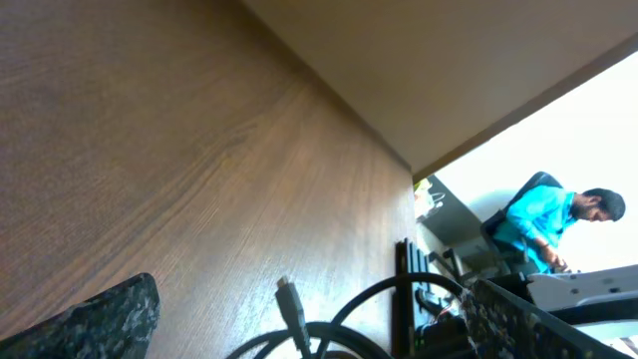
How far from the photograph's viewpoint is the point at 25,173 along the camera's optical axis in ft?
0.797

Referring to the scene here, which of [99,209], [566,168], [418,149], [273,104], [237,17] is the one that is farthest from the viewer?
[566,168]

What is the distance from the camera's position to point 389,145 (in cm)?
86.8

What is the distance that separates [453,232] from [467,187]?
494 mm

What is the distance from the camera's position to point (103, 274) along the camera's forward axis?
0.239 meters

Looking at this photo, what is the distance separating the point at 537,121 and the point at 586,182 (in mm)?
628

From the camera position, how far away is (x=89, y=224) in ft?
0.826

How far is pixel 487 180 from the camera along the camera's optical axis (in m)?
2.568

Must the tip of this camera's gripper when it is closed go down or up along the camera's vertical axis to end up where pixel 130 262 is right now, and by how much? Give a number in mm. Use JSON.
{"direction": "down", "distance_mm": 32}

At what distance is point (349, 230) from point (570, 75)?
0.605 m

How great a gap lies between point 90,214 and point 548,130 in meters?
2.712

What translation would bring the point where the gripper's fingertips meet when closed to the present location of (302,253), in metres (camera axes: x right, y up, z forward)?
(-0.020, -0.057, 0.304)

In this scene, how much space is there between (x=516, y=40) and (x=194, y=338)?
77.9 cm

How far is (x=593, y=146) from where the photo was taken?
7.301 feet

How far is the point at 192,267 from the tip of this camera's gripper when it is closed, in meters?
0.230

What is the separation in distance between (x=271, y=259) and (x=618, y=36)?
78.5 cm

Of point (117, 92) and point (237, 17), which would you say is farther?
point (237, 17)

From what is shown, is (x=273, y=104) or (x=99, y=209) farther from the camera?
(x=273, y=104)

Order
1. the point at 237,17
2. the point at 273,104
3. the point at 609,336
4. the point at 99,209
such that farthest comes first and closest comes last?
1. the point at 237,17
2. the point at 273,104
3. the point at 609,336
4. the point at 99,209

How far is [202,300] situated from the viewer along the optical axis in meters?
0.280

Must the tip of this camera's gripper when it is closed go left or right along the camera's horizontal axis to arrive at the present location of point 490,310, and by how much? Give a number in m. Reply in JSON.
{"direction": "right", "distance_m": 0.047}

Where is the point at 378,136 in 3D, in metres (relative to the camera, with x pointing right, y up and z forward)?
(0.153, 0.115, 0.845)

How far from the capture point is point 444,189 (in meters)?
2.710

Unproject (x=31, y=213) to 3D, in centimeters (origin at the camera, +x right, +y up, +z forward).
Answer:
(-20.7, -2.4, 23.0)

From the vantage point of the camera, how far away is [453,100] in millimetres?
769

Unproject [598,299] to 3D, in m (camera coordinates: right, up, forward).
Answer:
(0.261, -0.112, 0.300)
